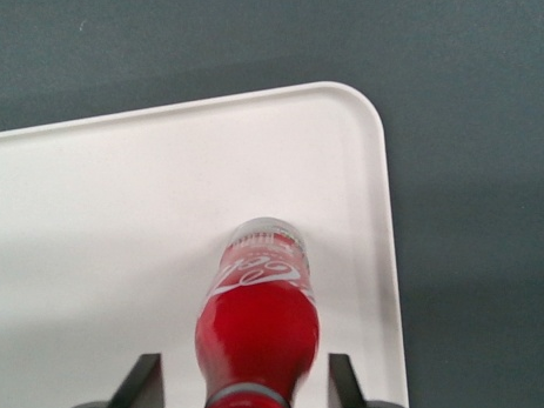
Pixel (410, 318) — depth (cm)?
That's 30.2 cm.

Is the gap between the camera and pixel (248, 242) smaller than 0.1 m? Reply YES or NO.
NO

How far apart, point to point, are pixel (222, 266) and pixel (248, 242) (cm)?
The distance is about 2.0 cm.

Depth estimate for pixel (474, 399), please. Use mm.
Estimated at 313 mm.

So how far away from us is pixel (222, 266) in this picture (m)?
About 0.222 m.

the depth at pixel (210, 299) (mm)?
Pixel (210, 299) sits about 179 mm away.

